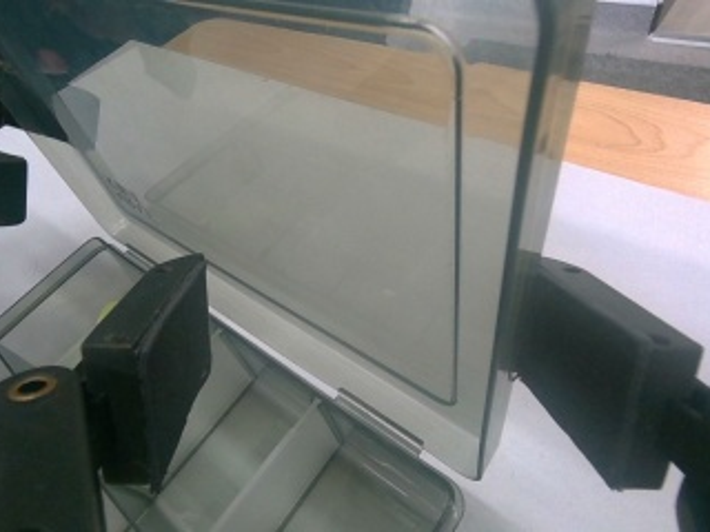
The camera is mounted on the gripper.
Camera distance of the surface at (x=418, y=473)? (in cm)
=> 14
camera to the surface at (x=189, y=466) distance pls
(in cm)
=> 19
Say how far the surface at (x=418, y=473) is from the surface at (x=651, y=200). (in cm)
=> 17
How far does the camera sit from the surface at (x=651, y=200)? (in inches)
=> 9
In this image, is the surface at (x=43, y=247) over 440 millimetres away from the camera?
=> No
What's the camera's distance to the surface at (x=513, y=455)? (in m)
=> 0.17
